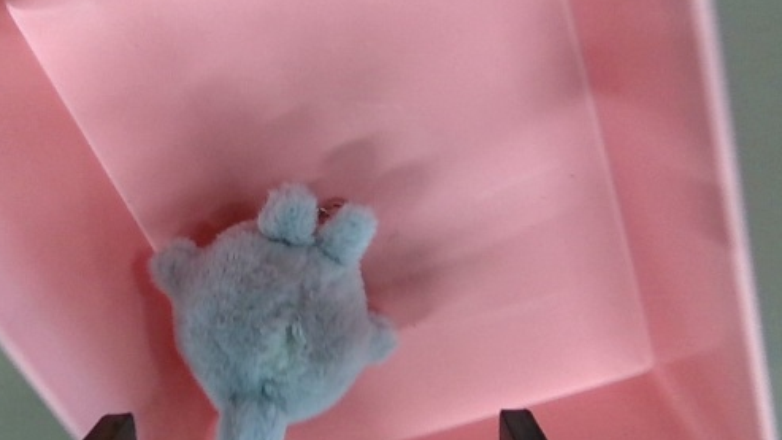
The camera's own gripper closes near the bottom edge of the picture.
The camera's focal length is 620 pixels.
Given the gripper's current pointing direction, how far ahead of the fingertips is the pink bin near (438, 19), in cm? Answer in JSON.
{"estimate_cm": 10.5}

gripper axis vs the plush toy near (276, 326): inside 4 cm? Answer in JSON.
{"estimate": true}

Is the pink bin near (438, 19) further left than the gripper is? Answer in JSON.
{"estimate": false}

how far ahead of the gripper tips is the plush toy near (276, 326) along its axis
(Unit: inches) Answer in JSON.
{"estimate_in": 3.2}

